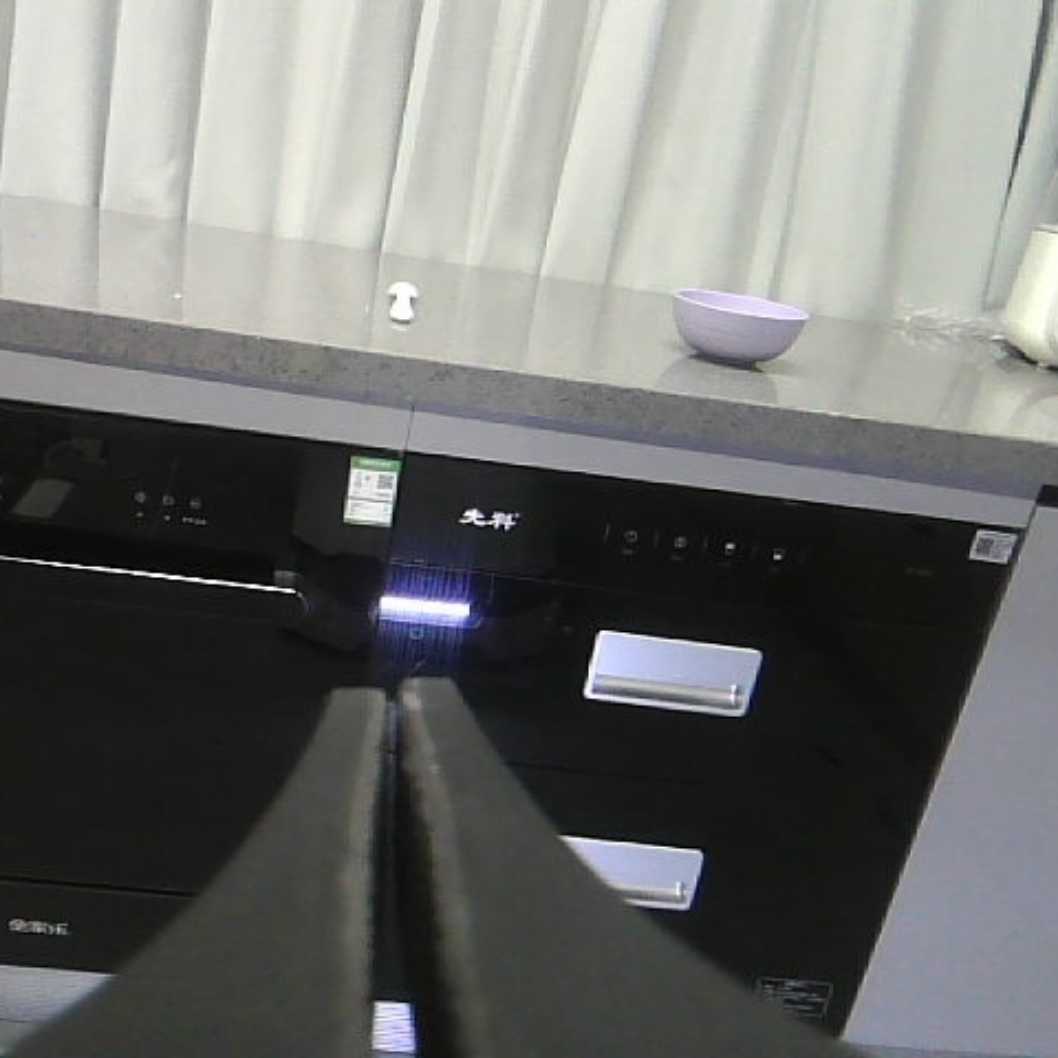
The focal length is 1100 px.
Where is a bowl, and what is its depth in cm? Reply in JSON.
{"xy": [741, 329], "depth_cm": 106.0}
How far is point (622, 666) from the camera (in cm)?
106.0
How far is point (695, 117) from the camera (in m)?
1.51
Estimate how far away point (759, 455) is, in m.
0.98
